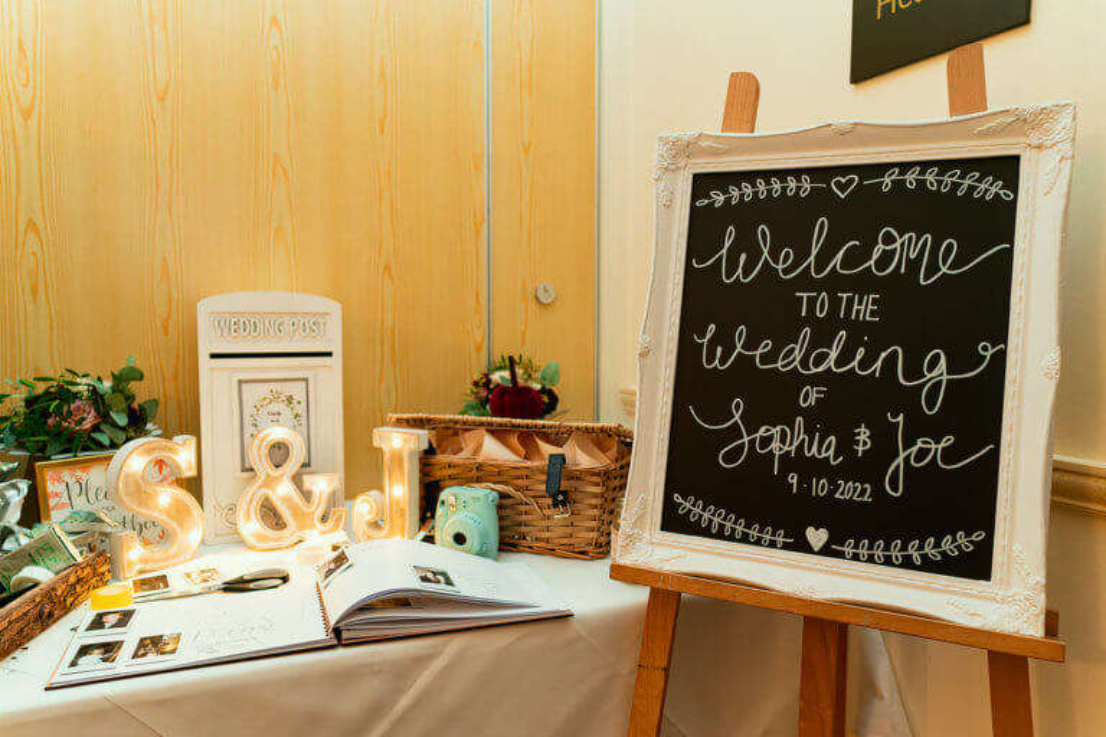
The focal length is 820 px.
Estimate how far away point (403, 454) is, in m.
1.24
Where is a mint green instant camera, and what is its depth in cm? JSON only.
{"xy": [468, 521], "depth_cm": 118.4}
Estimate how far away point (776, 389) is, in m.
0.98
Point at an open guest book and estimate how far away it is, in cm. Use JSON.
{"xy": [310, 613], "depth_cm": 99.6}
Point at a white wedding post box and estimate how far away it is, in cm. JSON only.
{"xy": [265, 390], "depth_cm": 130.9}
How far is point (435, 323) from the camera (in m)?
1.55
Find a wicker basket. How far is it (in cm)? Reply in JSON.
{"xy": [529, 487], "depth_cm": 123.9}
